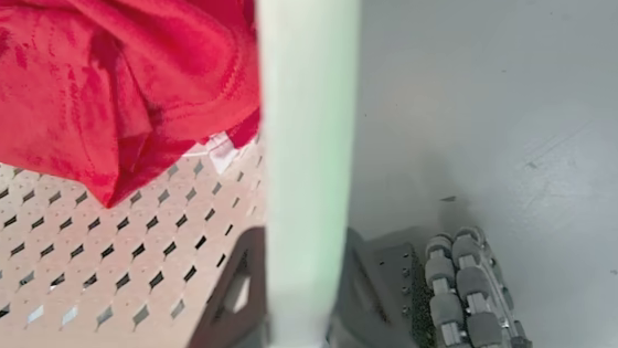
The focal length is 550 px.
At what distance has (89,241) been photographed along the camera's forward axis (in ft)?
0.679

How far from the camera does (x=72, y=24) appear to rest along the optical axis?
184 mm

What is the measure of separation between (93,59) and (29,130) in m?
0.039

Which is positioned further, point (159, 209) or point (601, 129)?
point (601, 129)

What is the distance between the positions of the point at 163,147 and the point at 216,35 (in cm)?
5.4

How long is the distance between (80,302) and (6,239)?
4.7cm

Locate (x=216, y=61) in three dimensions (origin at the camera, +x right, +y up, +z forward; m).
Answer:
(-0.033, 0.040, 0.197)

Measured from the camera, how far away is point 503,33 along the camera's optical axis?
40.1 cm

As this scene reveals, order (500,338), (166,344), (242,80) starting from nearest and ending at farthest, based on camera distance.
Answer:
1. (166,344)
2. (242,80)
3. (500,338)

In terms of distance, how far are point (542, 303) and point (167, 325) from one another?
16.28 inches

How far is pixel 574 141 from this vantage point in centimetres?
42.8

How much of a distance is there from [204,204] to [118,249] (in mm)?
38

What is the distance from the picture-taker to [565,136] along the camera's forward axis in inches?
16.79

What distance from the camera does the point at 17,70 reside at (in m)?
0.190

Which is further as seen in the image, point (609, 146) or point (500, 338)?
point (609, 146)

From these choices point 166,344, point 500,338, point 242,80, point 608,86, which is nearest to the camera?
point 166,344

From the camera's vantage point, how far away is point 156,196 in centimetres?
22.3

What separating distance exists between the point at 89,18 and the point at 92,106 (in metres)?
0.031

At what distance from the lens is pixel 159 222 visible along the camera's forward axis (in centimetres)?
21.3

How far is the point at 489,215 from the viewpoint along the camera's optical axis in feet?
1.529

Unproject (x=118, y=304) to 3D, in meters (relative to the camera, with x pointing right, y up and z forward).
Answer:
(-0.067, -0.046, 0.187)

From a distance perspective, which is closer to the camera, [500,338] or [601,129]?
[500,338]

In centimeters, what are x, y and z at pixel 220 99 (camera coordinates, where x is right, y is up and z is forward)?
(-3.4, 2.8, 20.7)
